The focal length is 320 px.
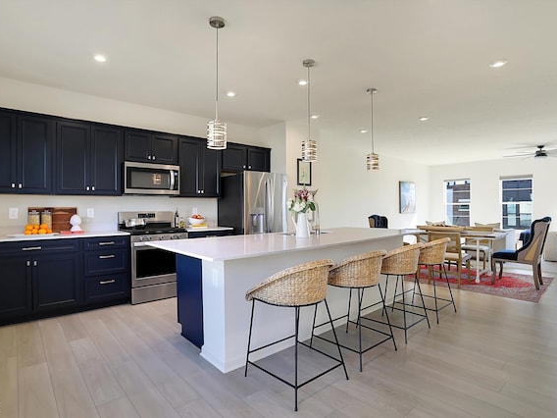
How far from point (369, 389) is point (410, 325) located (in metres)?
1.34

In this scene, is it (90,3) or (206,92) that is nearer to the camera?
(90,3)

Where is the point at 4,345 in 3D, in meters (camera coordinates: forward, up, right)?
(2.91, -1.21, -2.42)

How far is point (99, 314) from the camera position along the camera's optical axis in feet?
12.3

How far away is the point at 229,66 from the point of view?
11.0 feet

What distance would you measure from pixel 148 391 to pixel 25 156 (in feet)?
9.95

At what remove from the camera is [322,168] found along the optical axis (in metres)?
6.84

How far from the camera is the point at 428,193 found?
10.6m

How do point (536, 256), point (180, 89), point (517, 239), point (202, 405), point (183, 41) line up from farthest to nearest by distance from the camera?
point (517, 239) → point (536, 256) → point (180, 89) → point (183, 41) → point (202, 405)

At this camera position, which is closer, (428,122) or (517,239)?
(428,122)

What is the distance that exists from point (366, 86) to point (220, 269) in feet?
9.26

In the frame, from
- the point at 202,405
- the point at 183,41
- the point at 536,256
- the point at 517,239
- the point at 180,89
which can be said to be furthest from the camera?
the point at 517,239

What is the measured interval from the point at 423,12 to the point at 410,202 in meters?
8.02

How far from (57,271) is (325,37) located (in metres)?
3.69

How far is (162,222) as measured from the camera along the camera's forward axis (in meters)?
4.85

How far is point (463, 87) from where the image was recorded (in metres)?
3.89

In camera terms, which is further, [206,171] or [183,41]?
[206,171]

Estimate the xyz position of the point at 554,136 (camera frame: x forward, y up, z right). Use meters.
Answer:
(6.33, 1.42, 5.45)

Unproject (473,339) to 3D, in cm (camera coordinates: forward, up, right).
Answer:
(297, -120, 180)

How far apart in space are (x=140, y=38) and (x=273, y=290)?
95.1 inches

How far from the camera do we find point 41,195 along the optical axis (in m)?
3.93

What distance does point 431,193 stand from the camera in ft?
34.8

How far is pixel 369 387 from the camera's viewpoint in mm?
2196
